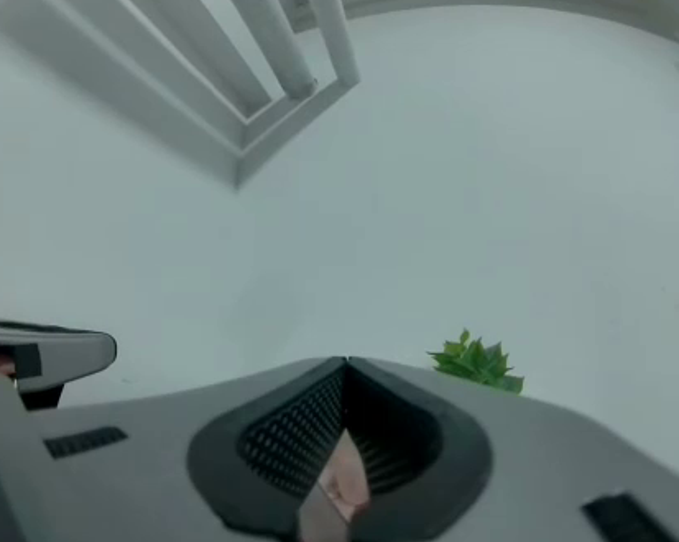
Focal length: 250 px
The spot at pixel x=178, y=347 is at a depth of 64.6cm.
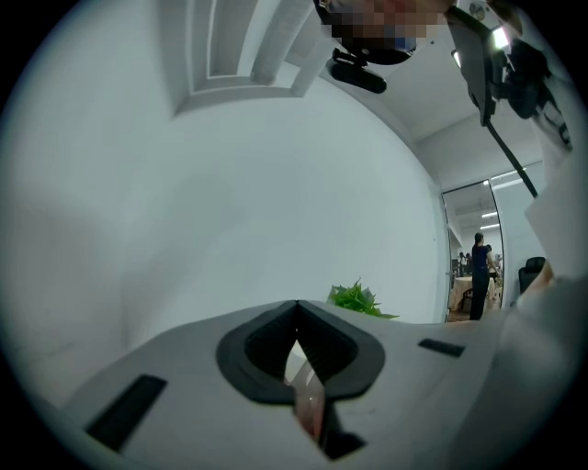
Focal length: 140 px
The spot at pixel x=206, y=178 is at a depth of 36.6cm.
